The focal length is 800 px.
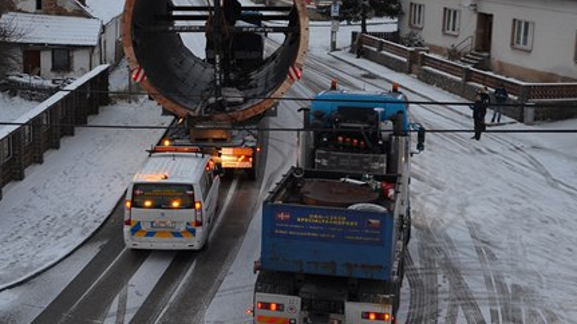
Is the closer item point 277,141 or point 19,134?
point 19,134

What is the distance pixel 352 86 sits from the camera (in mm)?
35360

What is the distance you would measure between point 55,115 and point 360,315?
15439 mm

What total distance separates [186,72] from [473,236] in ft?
38.7

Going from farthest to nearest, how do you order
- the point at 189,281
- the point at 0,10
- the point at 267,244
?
1. the point at 0,10
2. the point at 189,281
3. the point at 267,244

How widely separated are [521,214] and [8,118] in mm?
19440

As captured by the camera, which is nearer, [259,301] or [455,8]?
[259,301]

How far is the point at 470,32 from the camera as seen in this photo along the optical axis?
3916 centimetres

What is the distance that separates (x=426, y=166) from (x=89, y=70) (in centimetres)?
1965

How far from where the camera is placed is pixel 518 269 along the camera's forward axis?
1649 cm

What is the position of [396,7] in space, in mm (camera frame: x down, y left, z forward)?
(-8749, -6138, 45055)

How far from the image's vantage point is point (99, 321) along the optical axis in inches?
547

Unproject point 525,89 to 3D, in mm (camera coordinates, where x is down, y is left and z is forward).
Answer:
(-2624, -8529, 28682)

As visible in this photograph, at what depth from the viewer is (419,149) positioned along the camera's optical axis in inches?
705

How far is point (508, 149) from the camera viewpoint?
2597 cm

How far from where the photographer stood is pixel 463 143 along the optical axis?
87.3 ft

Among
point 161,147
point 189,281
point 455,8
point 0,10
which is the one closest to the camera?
point 189,281

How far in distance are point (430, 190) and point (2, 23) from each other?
2195 cm

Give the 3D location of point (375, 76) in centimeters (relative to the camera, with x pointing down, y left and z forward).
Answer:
(-400, -410, 3760)

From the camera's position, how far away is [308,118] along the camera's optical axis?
17.1m

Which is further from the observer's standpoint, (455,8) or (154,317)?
(455,8)

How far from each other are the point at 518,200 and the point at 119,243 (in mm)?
10313

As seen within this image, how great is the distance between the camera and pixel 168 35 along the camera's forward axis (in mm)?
26743
